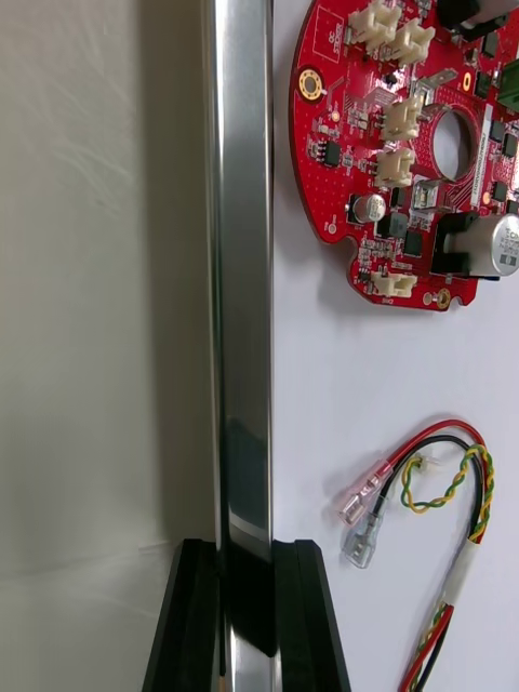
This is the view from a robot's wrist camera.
Between the spot at 418,561 and the spot at 328,359, the greater distance from the camera belongs to the spot at 418,561.
Judging by eye, the round red circuit board at 411,162 is 12 centimetres from the camera.
The spot at 92,599 sits 11 centimetres from the camera.
Behind the spot at 57,146, at a greater camera distance, sits the spot at 430,387, by 6 centimetres.
